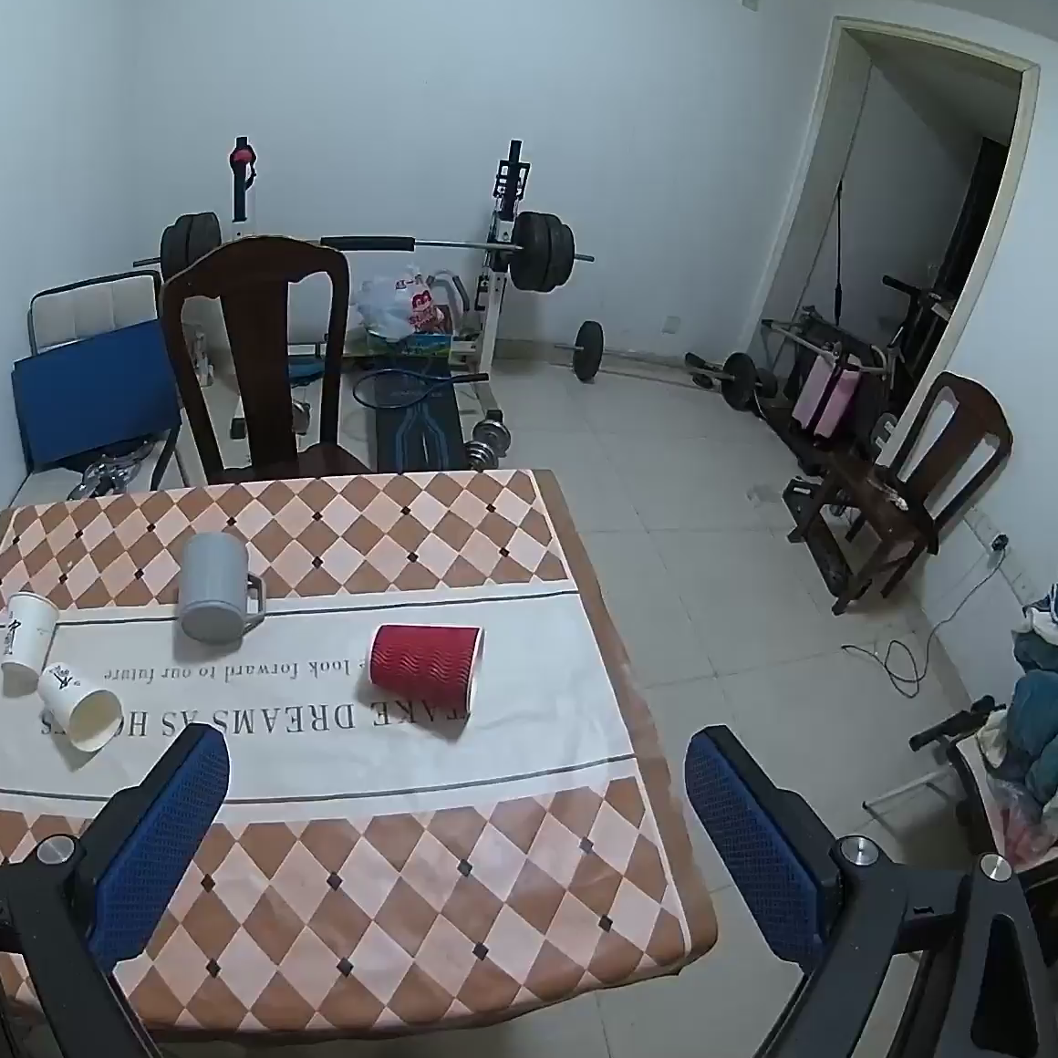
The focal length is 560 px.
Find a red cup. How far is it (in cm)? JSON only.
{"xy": [426, 665], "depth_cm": 55.1}
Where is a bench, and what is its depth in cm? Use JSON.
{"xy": [369, 909], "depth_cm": 44.2}
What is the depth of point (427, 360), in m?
2.19
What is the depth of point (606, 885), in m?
0.48
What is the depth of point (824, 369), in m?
2.22
